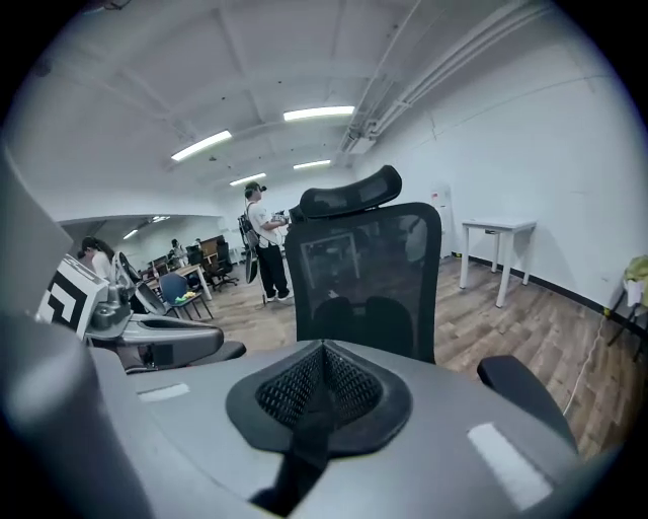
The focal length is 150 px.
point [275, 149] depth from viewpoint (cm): 390.1
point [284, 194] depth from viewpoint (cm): 497.5
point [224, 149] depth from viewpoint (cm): 307.3
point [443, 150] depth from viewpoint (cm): 183.4
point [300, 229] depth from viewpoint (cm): 56.6
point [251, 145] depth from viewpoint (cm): 334.0
